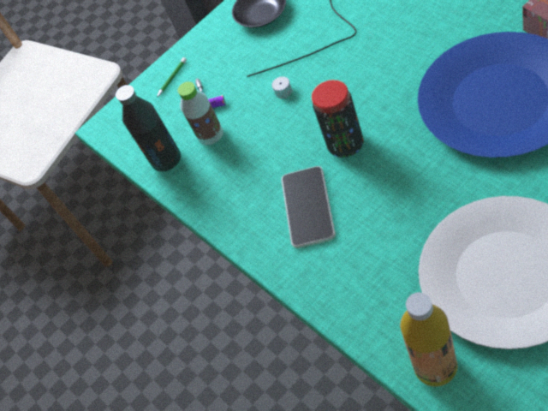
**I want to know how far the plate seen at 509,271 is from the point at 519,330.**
Just about 9.5 centimetres.

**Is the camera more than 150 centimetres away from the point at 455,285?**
no

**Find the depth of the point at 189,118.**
It's roughly 138.4 centimetres from the lens.

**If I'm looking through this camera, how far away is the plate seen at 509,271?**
Roughly 114.9 centimetres.

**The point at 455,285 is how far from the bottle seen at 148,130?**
55.4 centimetres or so.

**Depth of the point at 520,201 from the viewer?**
I'd estimate 119.0 centimetres.

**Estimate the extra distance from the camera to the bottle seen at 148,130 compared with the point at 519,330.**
My estimate is 25.4 centimetres.

